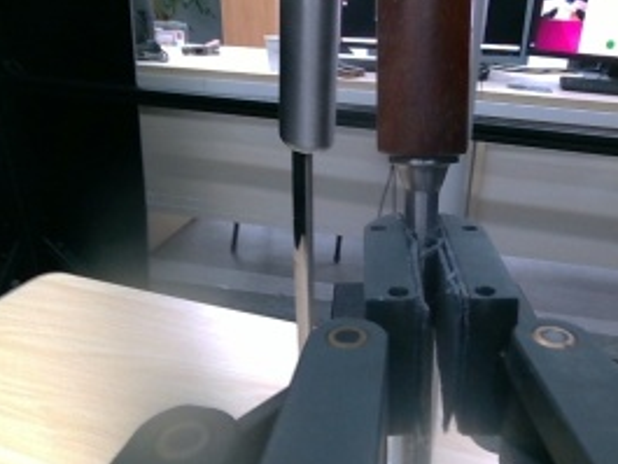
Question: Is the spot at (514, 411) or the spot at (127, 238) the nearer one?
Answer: the spot at (514, 411)

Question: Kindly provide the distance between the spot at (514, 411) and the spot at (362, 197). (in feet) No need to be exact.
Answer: around 5 feet

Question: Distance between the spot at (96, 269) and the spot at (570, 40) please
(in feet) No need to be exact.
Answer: around 5 feet

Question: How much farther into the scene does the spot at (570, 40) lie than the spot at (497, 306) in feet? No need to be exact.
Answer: around 4 feet

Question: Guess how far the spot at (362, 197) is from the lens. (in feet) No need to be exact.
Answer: around 5 feet

